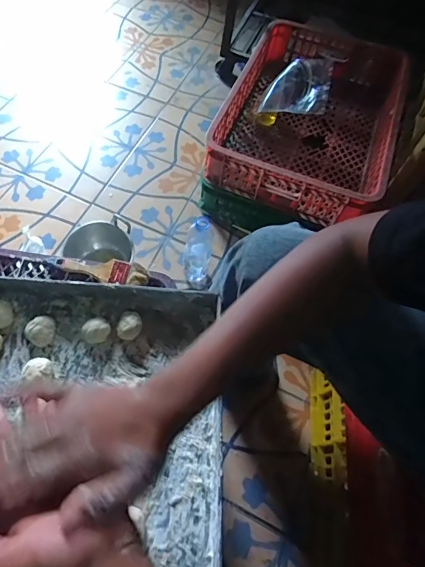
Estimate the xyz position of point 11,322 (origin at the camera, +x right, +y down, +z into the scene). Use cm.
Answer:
(-34.4, 6.3, 65.4)

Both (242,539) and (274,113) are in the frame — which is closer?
(242,539)

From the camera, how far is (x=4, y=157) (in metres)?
1.150

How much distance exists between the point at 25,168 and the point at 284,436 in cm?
103.4

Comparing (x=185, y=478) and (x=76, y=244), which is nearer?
(x=185, y=478)

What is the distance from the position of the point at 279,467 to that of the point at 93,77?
1384 mm

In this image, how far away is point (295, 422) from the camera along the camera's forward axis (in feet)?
3.088

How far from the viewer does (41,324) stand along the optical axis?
2.109 ft

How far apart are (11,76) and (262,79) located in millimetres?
1052

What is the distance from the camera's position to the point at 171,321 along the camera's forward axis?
0.690 meters

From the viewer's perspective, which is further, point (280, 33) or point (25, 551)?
point (280, 33)

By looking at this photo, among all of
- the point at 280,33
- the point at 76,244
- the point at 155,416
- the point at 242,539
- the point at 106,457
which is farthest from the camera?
the point at 280,33

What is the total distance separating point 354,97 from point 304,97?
27.2 centimetres

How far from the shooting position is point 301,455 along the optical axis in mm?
918

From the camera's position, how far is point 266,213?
41.17 inches

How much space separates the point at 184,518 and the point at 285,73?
3.260 ft

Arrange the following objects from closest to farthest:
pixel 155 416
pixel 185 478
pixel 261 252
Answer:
pixel 155 416 → pixel 261 252 → pixel 185 478

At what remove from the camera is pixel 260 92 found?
1194mm

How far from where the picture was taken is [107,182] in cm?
115.2

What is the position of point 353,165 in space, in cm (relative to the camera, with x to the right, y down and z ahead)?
(38.3, -33.2, 108.6)

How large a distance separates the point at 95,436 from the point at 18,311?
426 millimetres

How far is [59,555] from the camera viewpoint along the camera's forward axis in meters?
0.276

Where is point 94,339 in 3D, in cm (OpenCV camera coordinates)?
(-19.9, 8.8, 65.5)
